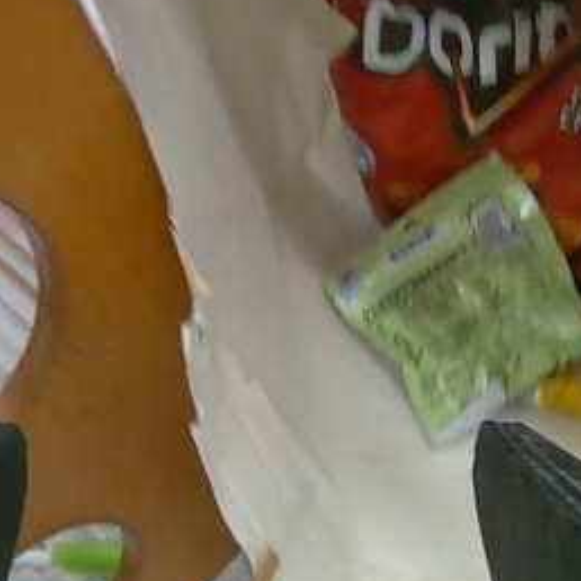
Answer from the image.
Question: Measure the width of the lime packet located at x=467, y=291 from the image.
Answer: 3.2 inches

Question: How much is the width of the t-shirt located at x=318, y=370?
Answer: No t-shirt in view

